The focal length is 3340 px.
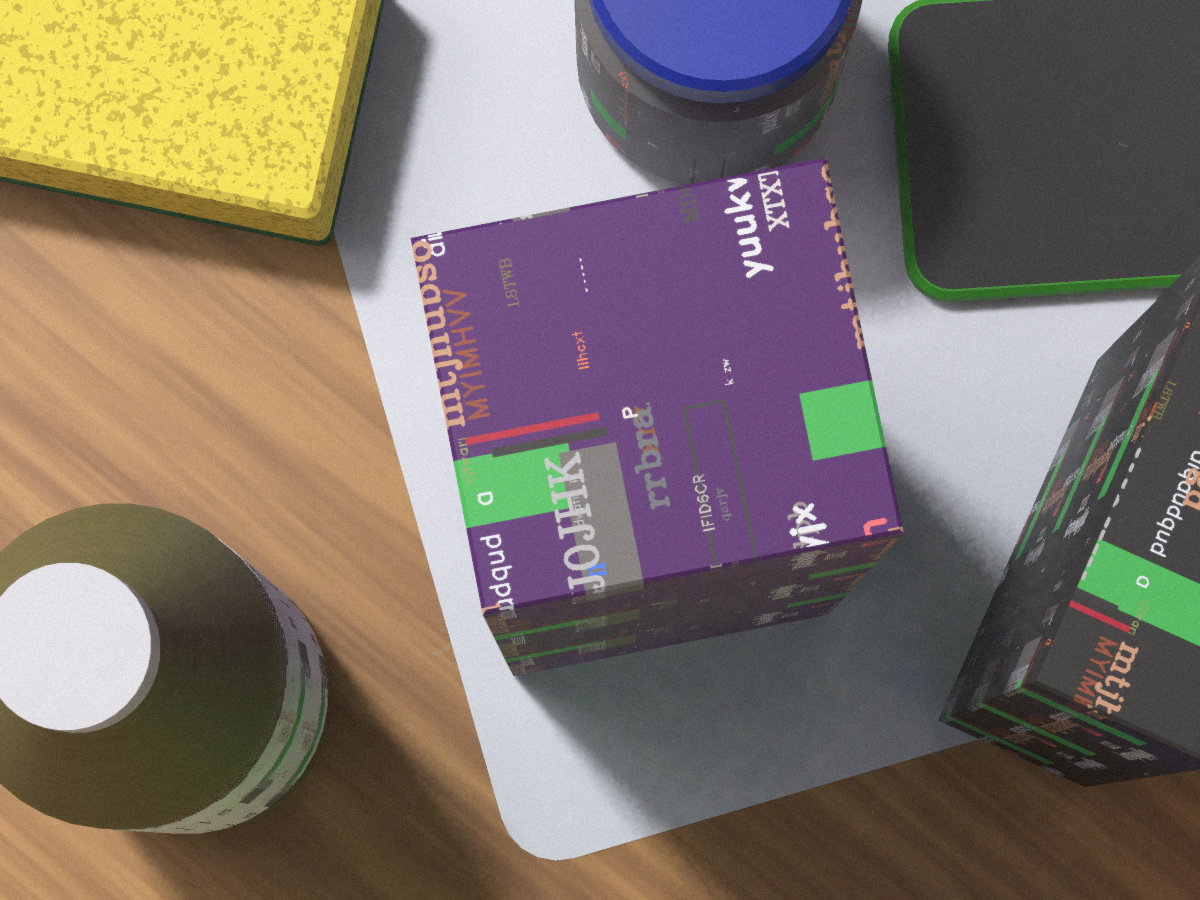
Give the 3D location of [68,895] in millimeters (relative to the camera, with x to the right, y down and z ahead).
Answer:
(-125, 104, 782)

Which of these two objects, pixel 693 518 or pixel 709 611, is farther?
pixel 709 611

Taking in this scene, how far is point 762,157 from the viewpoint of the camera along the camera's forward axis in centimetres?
77.4

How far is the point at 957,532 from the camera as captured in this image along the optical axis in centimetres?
79.2

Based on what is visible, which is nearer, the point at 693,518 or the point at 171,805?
the point at 693,518

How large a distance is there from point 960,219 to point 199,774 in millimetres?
250

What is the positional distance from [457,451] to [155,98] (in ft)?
0.679

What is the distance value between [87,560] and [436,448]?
176 millimetres

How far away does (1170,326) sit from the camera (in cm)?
65.4

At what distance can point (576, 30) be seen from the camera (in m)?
0.758

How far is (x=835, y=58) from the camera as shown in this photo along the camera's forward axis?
727mm

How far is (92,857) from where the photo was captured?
30.83 inches

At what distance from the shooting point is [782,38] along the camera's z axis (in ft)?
2.323

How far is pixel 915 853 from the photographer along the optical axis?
783mm

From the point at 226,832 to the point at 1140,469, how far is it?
10.39 inches

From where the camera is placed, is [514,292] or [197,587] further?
[197,587]

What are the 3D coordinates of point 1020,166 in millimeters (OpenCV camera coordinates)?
(100, -67, 794)

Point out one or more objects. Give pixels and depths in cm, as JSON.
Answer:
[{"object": "bottle", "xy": [152, 676], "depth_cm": 60.5}]
